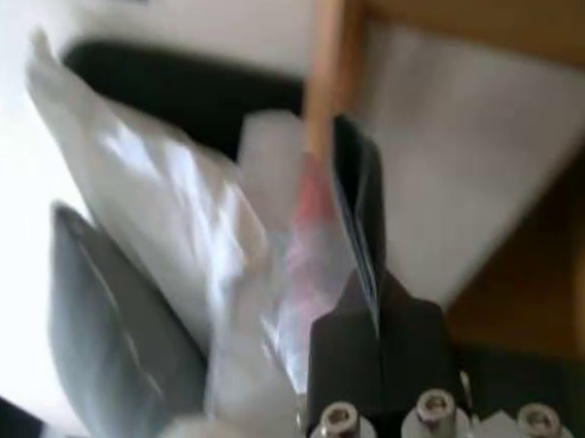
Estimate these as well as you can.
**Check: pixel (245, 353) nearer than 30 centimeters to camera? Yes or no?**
no

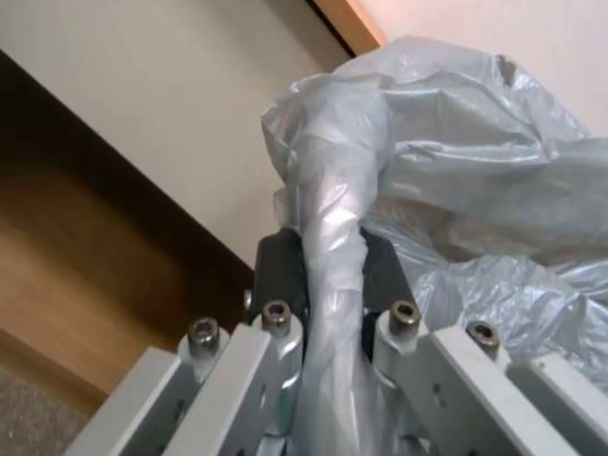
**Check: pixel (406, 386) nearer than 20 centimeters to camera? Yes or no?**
yes

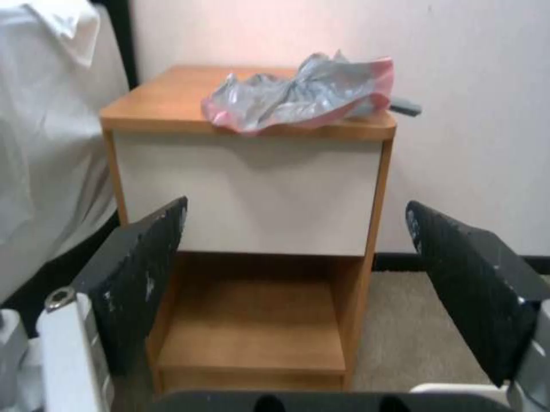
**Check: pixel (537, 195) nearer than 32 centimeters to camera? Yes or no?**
no

